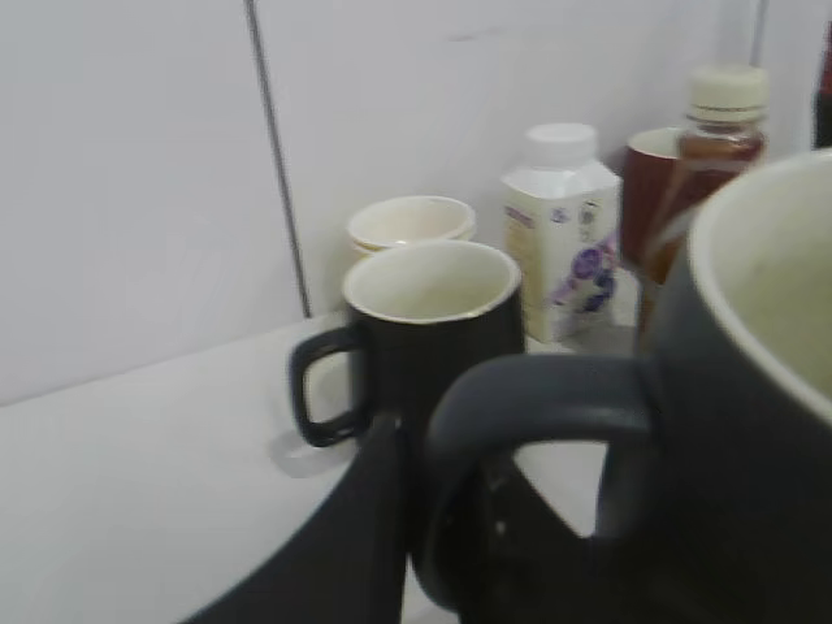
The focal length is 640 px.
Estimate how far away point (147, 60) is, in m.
0.343
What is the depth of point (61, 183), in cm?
35.0
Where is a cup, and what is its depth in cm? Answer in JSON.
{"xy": [434, 304], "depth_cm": 32.2}
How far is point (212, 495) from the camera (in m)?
0.300
